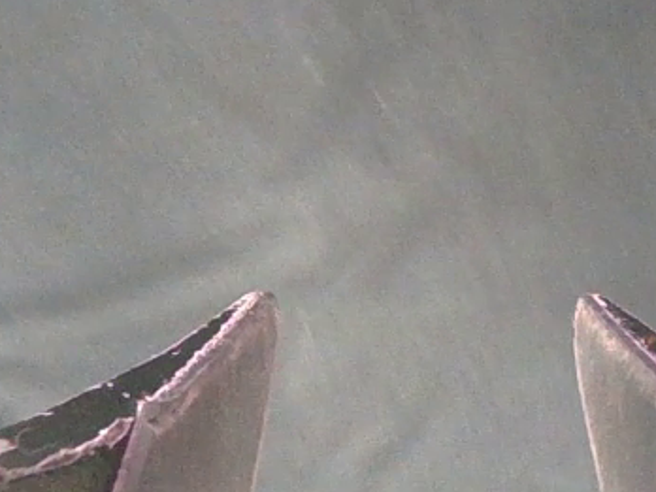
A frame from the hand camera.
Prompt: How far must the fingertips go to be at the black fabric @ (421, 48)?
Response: Something like 11.2 cm.

